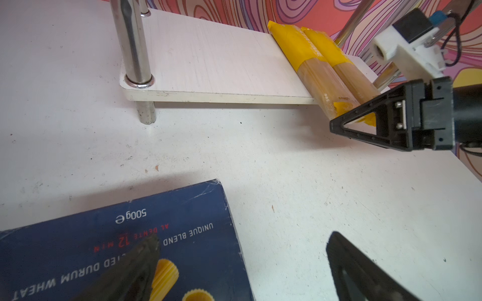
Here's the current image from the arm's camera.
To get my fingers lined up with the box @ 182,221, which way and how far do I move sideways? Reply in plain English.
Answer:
Seen from the wrist camera, the box @ 182,221 is offset from the fingertips by 45 millimeters to the left.
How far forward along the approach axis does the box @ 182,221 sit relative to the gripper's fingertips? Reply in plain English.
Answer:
The forward distance from the fingertips along the gripper's axis to the box @ 182,221 is 30 millimeters.
